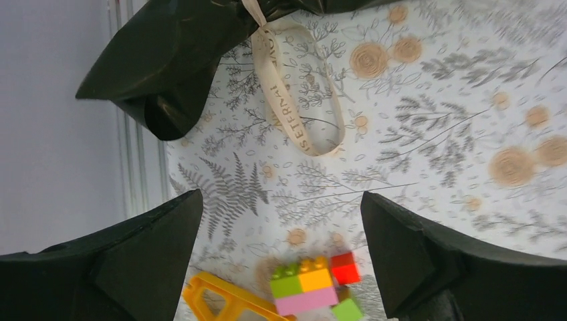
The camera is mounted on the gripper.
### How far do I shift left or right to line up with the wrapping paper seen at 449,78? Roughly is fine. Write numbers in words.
right: seventeen centimetres

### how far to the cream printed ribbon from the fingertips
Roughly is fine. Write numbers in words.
sixteen centimetres

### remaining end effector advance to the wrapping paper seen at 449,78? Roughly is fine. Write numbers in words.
eighteen centimetres

